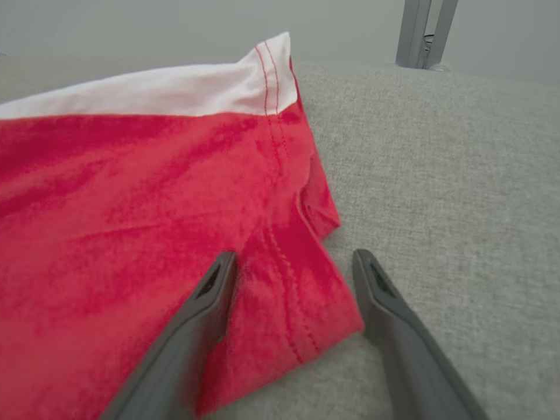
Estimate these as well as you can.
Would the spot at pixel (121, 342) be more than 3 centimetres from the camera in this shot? yes
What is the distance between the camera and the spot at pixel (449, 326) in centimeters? ~7.8 centimetres
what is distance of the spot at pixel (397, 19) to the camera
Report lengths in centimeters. ~41.9 centimetres
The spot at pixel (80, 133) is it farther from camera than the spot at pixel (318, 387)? yes
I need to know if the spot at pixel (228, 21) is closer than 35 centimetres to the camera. no
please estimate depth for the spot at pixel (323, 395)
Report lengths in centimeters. ~7.0 centimetres
